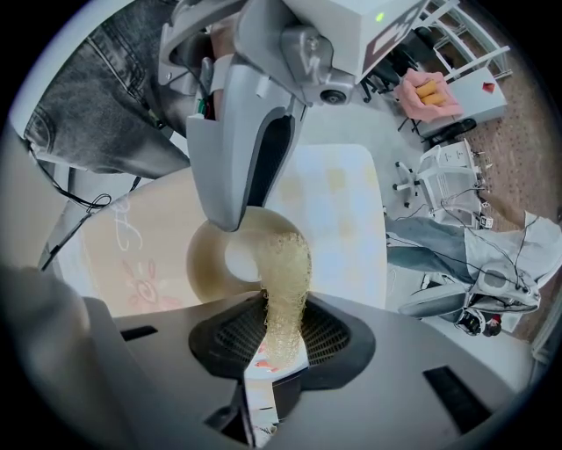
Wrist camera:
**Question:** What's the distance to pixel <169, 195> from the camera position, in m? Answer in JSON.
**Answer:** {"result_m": 0.134}

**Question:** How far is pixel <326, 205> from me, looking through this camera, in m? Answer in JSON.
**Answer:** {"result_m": 0.178}

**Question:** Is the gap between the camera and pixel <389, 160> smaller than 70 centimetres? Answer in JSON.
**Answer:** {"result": false}

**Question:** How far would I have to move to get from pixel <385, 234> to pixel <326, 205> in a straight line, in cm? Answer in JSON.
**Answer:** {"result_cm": 13.2}

